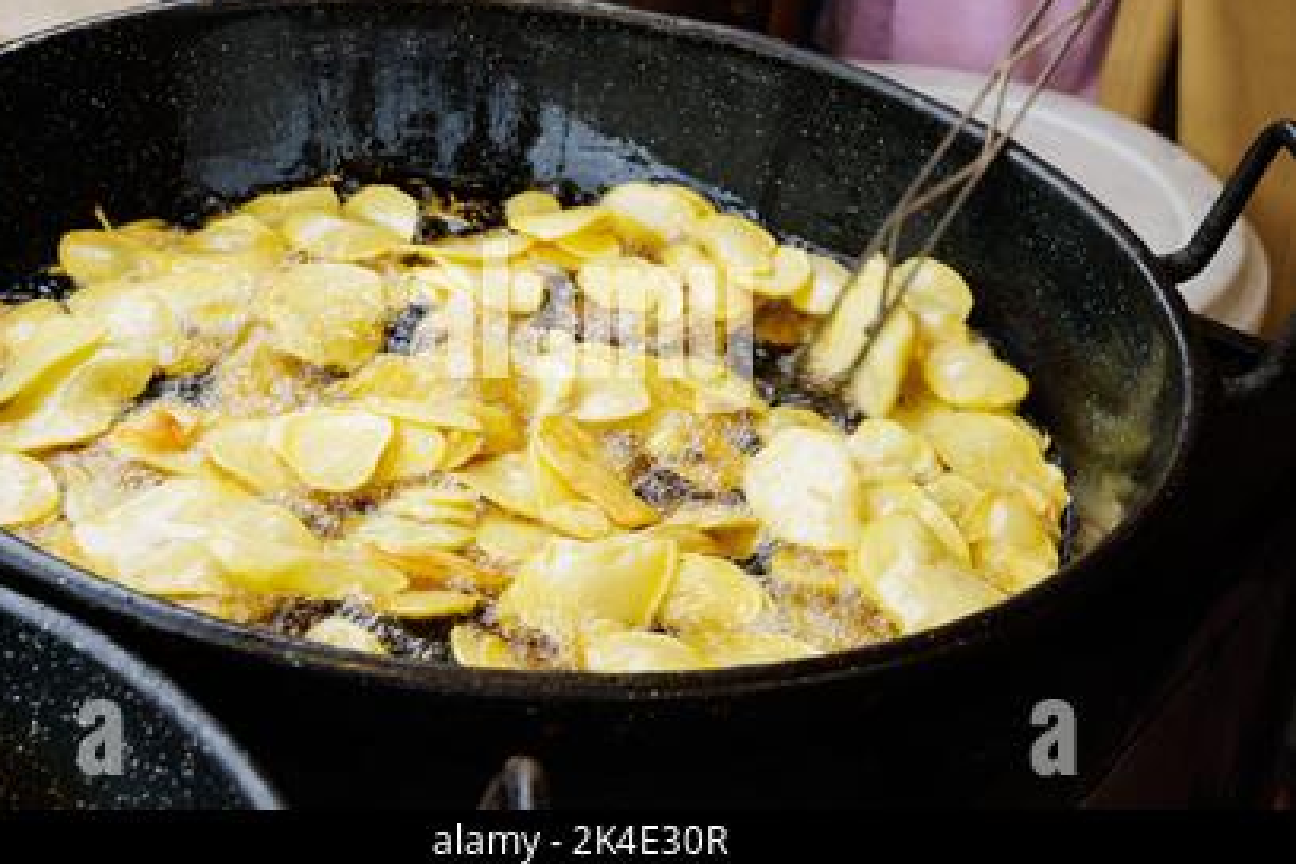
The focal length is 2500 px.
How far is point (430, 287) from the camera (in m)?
1.147
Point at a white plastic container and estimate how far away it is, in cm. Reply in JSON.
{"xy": [1129, 185], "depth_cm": 141.5}
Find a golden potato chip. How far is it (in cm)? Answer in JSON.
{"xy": [589, 586], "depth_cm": 97.8}
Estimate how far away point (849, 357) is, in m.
1.140
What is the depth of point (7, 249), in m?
1.132
